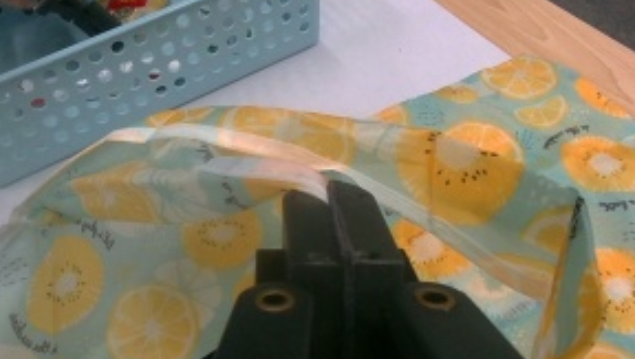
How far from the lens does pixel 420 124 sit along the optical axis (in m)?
0.326

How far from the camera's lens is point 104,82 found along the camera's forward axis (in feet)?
0.987

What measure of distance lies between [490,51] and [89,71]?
286 millimetres

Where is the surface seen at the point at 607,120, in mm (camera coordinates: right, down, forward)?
(182, -37, 318)

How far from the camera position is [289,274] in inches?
3.19

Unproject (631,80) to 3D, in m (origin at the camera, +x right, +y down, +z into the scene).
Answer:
(0.231, -0.073, 0.374)

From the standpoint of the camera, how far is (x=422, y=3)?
414mm

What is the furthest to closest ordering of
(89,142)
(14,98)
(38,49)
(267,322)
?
(38,49), (89,142), (14,98), (267,322)

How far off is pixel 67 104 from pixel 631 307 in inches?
13.36

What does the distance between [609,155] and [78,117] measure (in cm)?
33.5

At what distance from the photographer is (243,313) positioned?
68mm

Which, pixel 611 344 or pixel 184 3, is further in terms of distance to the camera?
pixel 184 3

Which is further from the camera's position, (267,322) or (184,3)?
(184,3)

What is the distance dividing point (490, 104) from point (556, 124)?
42 mm

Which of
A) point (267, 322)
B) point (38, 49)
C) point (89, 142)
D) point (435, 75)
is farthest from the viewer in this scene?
point (38, 49)

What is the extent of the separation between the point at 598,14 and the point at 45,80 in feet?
4.984

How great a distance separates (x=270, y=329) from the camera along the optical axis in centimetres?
6.5

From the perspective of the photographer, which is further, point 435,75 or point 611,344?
point 435,75

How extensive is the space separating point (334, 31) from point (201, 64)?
119mm

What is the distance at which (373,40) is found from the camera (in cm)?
38.8

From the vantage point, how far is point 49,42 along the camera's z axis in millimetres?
410

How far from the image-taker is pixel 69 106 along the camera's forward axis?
299 mm

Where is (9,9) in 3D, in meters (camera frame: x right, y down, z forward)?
(-0.279, -0.154, 0.417)
